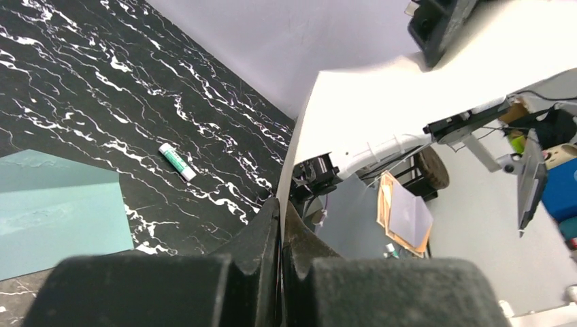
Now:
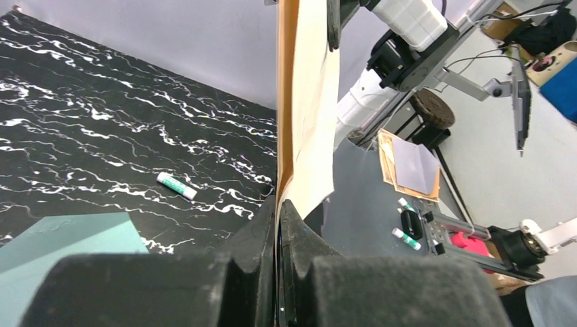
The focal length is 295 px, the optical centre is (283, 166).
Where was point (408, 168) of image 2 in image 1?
[402, 216]
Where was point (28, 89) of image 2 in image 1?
[52, 14]
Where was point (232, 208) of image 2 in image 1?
[226, 202]
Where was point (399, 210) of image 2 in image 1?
[385, 255]
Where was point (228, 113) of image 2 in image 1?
[246, 106]
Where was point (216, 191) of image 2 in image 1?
[215, 181]
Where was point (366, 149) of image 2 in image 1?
[367, 185]
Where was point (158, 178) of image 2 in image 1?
[161, 148]
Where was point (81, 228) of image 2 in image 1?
[63, 174]
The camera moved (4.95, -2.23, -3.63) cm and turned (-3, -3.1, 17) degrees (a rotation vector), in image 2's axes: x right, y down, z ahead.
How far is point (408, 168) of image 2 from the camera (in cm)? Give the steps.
In image 1: (402, 216)
Lens distortion: small
Corrected for the turn = (402, 216) rotated by (3, 3.1, -17) degrees = (428, 162)
Disparity in x = 428 − 408 = 20 px
Pixels from centre = 428 − 283 = 145 px
Depth = (focal length × move right − pixels from centre × move ahead) / disparity = (295 × 4.95 − 145 × (-3.63)) / 20 = (1460.25 − (-526.35)) / 20 = 1986.6 / 20 = 99.3 cm
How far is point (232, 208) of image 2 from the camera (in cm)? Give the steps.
In image 1: (226, 202)
Lens distortion: small
Corrected for the turn = (226, 202) rotated by (3, 3.1, -17) degrees = (253, 199)
Disparity in x = 253 − 232 = 21 px
Pixels from centre = 253 − 283 = -30 px
Depth = (focal length × move right − pixels from centre × move ahead) / disparity = (295 × 4.95 − (-30) × (-3.63)) / 21 = (1460.25 − 108.9) / 21 = 1351.35 / 21 = 64.3 cm
